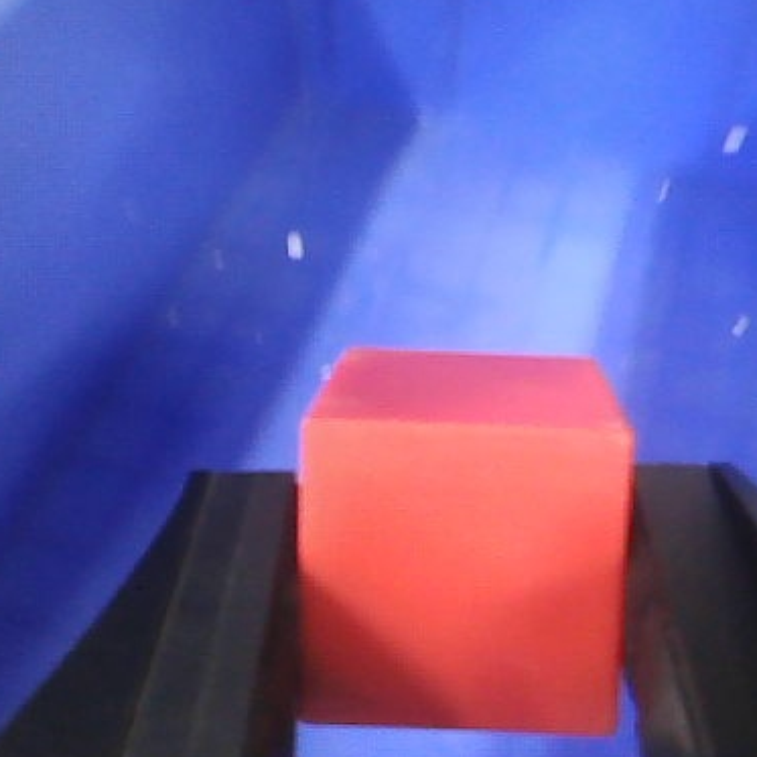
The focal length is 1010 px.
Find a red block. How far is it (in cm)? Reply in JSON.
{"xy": [465, 479], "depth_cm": 10.1}
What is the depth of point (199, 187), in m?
0.441
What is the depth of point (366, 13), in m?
0.490
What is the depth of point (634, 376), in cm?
41.6
